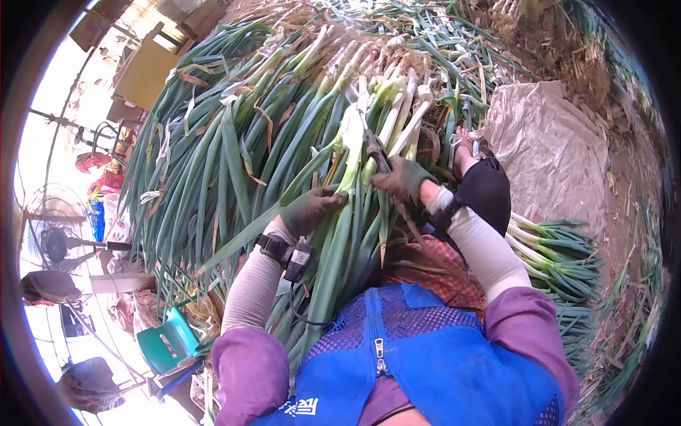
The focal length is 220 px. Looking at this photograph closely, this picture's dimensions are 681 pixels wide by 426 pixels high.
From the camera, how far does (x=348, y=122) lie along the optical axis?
1.697 feet

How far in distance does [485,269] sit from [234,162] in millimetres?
551

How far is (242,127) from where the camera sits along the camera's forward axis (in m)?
0.48

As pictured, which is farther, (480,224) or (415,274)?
(415,274)

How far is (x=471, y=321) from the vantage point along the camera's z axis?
0.24 meters

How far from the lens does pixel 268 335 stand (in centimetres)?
28.4

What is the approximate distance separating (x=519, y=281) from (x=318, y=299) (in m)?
0.33

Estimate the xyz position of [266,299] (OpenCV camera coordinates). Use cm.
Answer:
(-13.2, 13.7, 33.6)

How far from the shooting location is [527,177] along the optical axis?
73.6 cm

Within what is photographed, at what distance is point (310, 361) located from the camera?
234mm

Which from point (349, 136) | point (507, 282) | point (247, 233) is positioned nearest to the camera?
point (507, 282)

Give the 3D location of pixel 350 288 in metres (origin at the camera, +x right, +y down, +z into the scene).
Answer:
(0.011, 0.137, 0.410)

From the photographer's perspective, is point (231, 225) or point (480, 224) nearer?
point (480, 224)

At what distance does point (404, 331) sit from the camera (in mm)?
244

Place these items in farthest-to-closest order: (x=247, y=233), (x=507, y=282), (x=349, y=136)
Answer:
1. (x=349, y=136)
2. (x=247, y=233)
3. (x=507, y=282)

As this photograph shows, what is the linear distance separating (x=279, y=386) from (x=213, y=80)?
745 mm

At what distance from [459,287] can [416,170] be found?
267mm

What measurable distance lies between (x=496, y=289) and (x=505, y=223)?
0.666ft

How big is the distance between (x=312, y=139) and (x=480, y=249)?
45.7 cm

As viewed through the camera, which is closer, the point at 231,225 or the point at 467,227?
the point at 467,227

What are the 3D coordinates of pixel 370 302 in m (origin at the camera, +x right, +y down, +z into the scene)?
(0.046, 0.147, 0.363)

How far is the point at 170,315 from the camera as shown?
0.89 m

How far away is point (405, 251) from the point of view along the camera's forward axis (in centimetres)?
52.4
